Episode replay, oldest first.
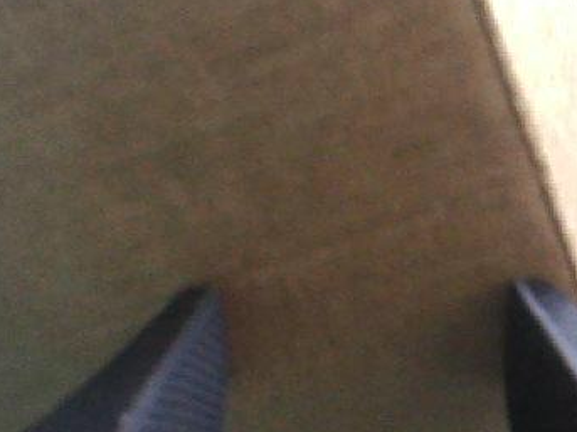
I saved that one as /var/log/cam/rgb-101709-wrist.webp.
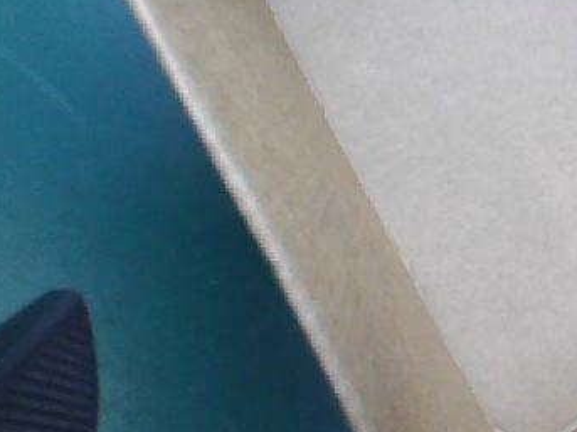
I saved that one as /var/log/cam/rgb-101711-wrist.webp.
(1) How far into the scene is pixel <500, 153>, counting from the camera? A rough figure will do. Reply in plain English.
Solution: Its depth is about 24 centimetres.
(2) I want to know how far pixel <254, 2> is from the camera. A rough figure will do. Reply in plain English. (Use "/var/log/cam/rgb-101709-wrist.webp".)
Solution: Its depth is about 10 centimetres.
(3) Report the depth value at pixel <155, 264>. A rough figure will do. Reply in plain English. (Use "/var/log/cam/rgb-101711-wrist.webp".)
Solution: Its depth is about 24 centimetres.
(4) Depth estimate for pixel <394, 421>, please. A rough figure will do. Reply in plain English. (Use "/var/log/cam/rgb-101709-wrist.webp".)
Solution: Looks like 13 centimetres.
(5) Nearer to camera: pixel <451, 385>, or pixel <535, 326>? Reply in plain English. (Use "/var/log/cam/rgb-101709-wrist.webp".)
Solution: Pixel <535, 326>, by the look of it.
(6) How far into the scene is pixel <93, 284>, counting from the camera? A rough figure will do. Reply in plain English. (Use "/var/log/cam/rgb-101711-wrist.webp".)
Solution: 25 centimetres from the camera.
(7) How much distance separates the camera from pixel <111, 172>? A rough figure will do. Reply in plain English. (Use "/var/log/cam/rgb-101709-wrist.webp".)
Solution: Pixel <111, 172> sits about 12 centimetres away.
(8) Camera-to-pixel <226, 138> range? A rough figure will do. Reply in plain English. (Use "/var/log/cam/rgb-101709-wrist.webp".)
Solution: Close to 11 centimetres.
